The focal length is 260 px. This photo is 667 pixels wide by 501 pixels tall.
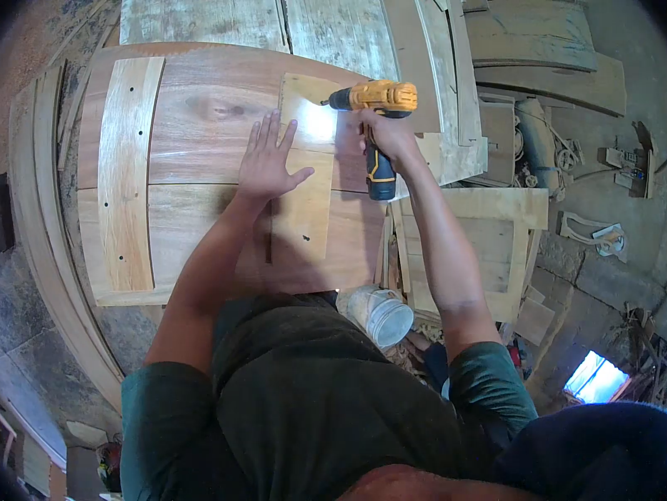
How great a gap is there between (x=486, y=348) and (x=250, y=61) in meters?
0.630

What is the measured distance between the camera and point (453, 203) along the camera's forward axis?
137.9cm

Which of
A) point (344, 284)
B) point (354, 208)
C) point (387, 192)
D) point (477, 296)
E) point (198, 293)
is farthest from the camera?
point (344, 284)

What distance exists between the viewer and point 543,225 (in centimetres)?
110.5

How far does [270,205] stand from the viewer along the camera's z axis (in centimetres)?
50.7

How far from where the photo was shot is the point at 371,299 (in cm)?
170.6

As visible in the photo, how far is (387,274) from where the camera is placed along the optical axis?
6.086 feet

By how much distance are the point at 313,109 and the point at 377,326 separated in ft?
4.673

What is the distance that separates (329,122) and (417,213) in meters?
0.283

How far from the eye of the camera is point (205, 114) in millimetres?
386

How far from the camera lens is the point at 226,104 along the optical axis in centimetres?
39.7

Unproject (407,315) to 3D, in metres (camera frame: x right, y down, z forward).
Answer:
(0.513, 0.447, 1.692)

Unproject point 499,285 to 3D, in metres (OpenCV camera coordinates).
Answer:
(1.114, 0.234, 1.447)

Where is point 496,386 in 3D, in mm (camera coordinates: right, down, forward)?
(194, 162, 229)

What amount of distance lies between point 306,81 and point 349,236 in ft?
1.246

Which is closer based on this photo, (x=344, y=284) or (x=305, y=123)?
(x=305, y=123)

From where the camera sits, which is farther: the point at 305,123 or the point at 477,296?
the point at 305,123

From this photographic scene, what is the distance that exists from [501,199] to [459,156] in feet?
2.258

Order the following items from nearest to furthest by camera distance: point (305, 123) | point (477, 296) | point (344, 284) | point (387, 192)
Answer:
point (477, 296), point (387, 192), point (305, 123), point (344, 284)

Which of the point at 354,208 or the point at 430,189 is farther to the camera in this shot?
the point at 354,208

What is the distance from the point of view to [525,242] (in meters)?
1.225

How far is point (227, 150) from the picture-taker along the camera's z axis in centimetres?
43.0

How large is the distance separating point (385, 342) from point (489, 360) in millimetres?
1614
